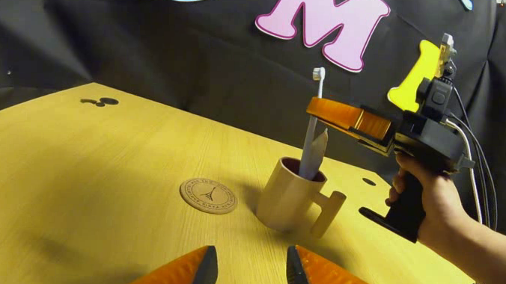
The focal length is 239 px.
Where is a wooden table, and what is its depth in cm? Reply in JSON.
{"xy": [79, 198], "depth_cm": 22.2}
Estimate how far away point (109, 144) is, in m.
0.368
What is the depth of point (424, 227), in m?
0.193
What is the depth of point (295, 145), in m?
0.800
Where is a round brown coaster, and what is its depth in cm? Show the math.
Position in the image: (208, 195)
Endpoints: (180, 188), (237, 204)
Span in pixels = √((237 − 180)² + (204 − 188)²) = 59 px
Actual span ≈ 9.1 cm
Distance = focal length × actual span / span in pixels = 239 × 9.1 / 59 = 36.9 cm
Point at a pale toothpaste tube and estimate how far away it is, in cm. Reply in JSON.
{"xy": [315, 159], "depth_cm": 32.6}
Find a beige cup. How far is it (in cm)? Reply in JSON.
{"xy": [292, 198], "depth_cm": 32.3}
